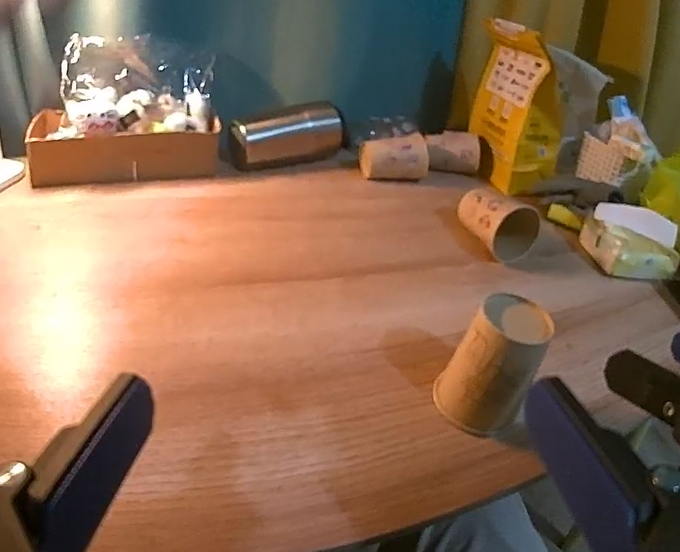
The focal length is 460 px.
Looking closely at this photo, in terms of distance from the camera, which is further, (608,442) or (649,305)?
(649,305)

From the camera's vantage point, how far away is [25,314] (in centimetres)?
31.6

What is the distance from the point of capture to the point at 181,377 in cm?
30.5

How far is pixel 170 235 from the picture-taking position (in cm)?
45.2

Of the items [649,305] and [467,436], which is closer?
[467,436]

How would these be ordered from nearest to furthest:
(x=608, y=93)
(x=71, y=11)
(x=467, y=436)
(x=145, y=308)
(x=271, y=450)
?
(x=271, y=450), (x=467, y=436), (x=145, y=308), (x=71, y=11), (x=608, y=93)

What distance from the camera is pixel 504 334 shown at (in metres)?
0.270

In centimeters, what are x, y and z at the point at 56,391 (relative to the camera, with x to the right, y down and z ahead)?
(-19.7, 8.2, 26.7)

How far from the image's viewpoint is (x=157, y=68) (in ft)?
1.765

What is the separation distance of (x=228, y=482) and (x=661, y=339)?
1.515ft

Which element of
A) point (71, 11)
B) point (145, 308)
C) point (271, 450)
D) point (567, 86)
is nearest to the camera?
point (271, 450)

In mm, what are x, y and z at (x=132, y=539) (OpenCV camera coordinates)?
(-112, 145, 200)

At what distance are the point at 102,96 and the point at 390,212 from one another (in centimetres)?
40.0

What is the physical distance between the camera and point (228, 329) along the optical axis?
0.355 meters

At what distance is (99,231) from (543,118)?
616 mm

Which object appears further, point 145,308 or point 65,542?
point 145,308

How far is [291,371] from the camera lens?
0.330 metres

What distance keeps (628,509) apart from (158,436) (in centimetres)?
26.5

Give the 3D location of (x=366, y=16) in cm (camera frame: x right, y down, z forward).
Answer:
(4.2, -40.4, 62.8)

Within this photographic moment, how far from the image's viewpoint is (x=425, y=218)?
0.574 meters

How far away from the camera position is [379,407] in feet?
1.031

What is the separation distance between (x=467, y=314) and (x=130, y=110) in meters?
0.459

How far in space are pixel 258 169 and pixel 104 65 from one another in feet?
0.867
